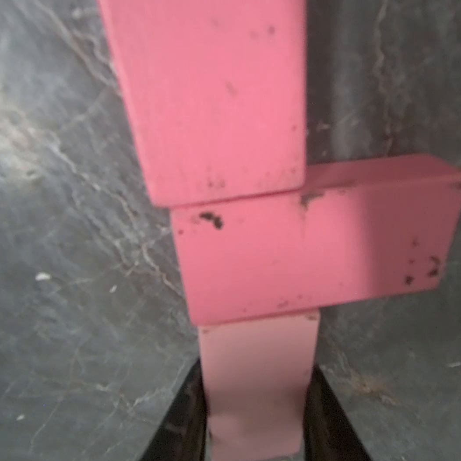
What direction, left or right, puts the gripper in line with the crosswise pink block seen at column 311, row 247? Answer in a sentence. The crosswise pink block seen at column 311, row 247 lies to the gripper's right.
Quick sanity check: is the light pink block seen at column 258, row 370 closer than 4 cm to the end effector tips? yes
